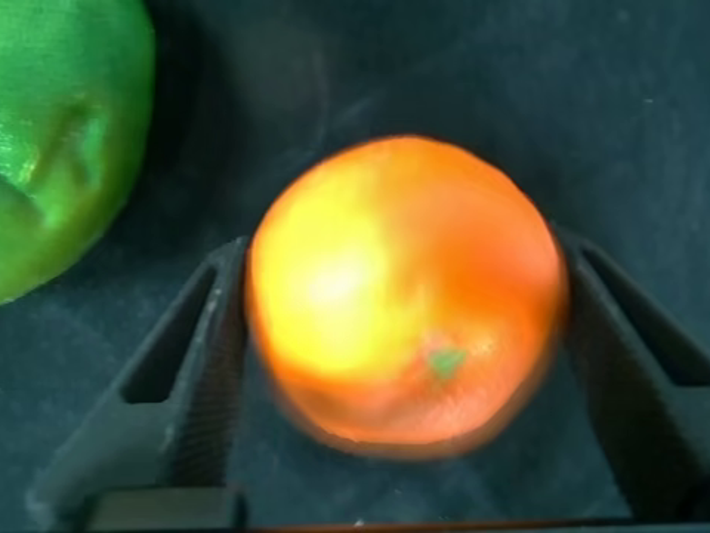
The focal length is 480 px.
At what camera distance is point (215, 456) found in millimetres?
82

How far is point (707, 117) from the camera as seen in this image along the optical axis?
173mm

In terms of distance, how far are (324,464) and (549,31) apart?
15.9 cm

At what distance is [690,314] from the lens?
0.187m

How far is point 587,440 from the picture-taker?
0.185 meters

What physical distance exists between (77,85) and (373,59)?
0.088 m

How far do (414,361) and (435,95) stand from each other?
0.100 meters

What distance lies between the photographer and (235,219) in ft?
0.457

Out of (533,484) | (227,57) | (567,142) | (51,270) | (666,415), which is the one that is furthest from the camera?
(533,484)

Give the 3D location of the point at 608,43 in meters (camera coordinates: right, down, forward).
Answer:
(0.085, -0.075, 0.158)

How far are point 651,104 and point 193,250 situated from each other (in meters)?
0.162

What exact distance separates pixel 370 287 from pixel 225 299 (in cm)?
3.5

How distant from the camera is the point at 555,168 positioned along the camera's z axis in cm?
16.1

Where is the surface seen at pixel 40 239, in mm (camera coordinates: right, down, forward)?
(-57, -5, 86)

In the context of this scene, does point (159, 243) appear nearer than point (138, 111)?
No

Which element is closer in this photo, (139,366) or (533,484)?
(139,366)

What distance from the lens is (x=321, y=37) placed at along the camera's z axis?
13.9cm

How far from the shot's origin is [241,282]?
10.4cm

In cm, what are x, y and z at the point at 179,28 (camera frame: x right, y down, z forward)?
(-4.7, -6.4, 12.8)

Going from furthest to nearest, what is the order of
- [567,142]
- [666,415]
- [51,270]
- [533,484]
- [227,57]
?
[533,484] > [567,142] > [227,57] > [51,270] > [666,415]

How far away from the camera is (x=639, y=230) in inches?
6.83

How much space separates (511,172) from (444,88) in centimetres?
3.5

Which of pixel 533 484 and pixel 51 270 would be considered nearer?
pixel 51 270
